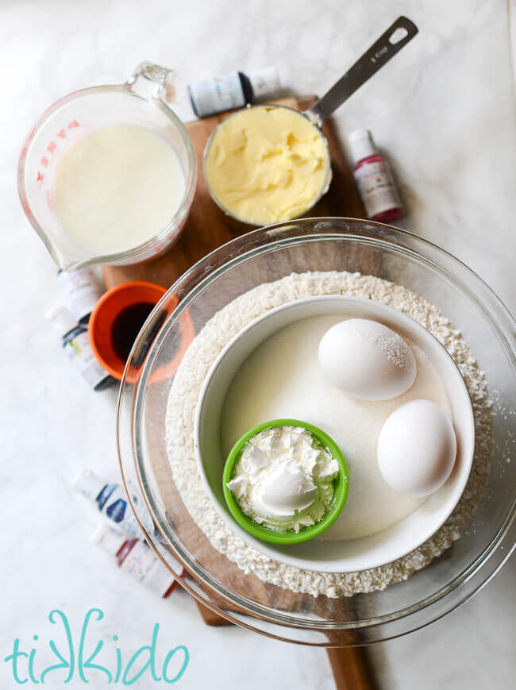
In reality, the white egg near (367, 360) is 1.7 in wide.
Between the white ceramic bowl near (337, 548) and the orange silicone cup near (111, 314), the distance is 8.9 in.
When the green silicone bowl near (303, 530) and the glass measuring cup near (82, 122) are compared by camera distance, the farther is the glass measuring cup.
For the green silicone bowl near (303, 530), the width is 2.7 in.
